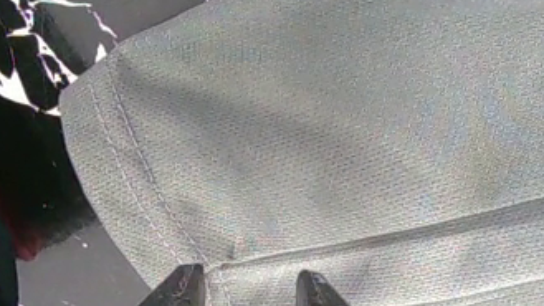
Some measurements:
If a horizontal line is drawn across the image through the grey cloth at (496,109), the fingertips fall below it.
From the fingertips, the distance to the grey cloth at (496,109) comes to 71 mm.
